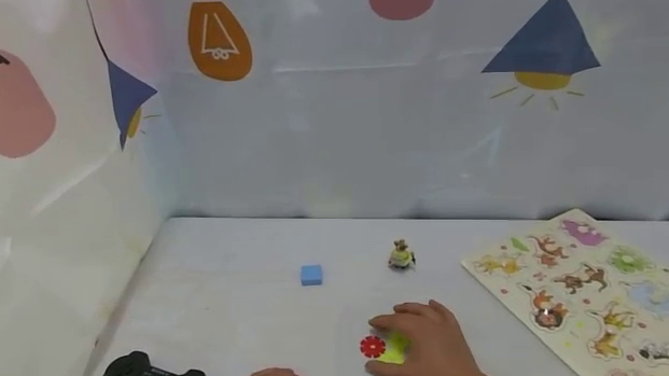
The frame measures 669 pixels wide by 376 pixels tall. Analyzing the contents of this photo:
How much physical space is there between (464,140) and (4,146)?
573mm

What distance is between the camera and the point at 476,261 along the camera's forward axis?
0.728 metres

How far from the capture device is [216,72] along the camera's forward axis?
67.4 cm

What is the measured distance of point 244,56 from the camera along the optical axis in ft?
2.117

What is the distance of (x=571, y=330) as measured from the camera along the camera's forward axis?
0.638 meters

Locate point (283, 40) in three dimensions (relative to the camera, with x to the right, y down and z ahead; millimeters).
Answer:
(-67, -214, 633)

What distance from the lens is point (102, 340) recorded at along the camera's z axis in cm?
68.4

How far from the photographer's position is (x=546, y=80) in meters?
0.642

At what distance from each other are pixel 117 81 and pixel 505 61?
0.499 meters

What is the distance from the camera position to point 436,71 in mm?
636

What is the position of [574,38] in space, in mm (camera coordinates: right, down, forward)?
(281, -197, 599)

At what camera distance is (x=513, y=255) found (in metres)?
0.736

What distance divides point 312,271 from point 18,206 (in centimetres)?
40.3

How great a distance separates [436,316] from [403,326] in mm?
51

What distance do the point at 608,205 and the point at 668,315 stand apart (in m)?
0.196

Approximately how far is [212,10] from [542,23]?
40.2 cm

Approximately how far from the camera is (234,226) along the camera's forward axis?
2.839 ft

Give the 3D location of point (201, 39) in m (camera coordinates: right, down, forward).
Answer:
(-0.181, -0.224, 0.651)
